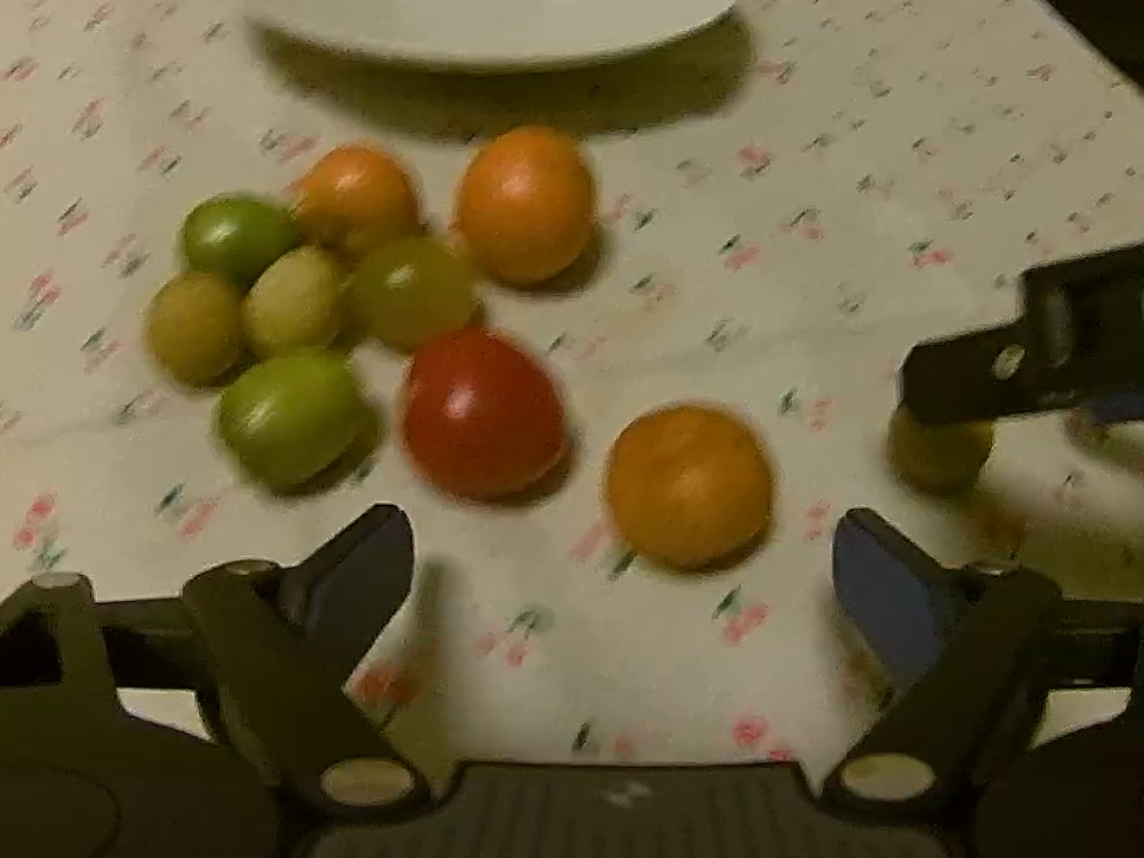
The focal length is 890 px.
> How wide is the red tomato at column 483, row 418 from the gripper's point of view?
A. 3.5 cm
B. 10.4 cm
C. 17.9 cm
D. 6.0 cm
A. 3.5 cm
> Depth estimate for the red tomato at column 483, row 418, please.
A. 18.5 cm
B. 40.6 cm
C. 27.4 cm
A. 18.5 cm
